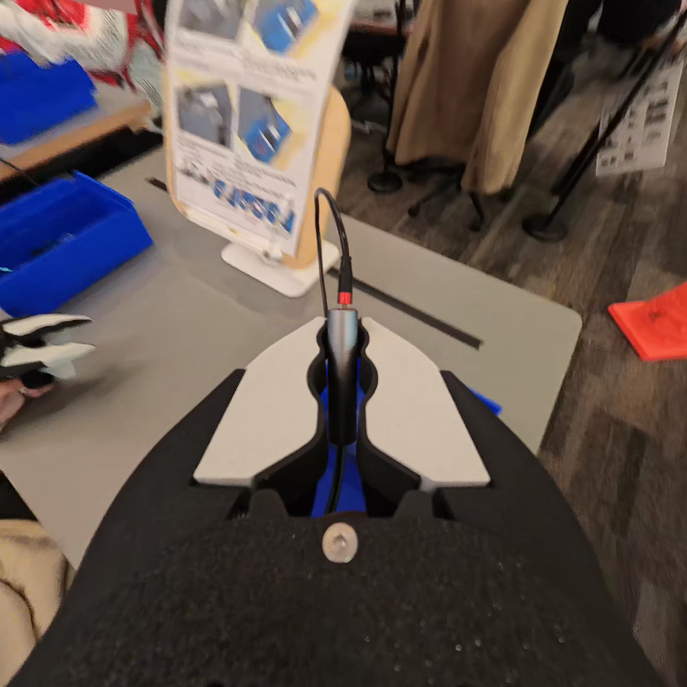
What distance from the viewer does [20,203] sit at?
59.6 centimetres

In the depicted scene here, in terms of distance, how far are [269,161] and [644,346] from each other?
1688mm

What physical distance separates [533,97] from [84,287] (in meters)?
1.557

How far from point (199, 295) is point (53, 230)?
40.3 centimetres

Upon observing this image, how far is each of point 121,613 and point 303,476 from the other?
0.038 metres

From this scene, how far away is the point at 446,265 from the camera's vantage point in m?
0.610

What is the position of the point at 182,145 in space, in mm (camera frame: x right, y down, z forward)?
(-265, -327, 475)

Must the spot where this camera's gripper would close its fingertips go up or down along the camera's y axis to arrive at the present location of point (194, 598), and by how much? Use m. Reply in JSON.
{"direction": "down", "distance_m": 0.048}

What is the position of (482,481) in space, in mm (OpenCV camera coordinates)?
(30, 30, 63)

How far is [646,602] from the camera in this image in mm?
873

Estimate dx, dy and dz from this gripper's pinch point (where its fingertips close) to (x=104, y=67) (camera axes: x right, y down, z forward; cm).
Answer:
(-76.0, -86.9, 77.4)

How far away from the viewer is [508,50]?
100.0cm

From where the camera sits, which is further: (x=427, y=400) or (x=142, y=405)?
(x=142, y=405)

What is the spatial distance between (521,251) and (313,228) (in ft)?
5.455

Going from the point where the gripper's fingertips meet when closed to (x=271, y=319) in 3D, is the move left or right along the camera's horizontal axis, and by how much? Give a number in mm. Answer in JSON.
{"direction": "left", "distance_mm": 136}

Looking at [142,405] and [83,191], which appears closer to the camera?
[142,405]

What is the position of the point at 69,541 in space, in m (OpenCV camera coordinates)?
(-0.355, 0.256, 0.373)

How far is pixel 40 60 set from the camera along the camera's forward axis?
2.801ft

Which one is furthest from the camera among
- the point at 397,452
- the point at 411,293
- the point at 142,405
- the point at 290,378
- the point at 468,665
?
the point at 411,293

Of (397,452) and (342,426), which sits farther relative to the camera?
(342,426)

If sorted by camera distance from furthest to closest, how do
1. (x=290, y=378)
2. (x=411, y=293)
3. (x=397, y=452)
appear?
(x=411, y=293), (x=290, y=378), (x=397, y=452)

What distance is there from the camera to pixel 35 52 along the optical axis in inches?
33.13

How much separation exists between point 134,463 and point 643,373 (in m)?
1.800

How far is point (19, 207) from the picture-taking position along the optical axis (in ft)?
1.956

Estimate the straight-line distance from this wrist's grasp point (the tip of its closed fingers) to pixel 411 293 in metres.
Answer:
0.459

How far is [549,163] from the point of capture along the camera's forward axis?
6.852ft

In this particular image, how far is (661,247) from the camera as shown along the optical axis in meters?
1.618
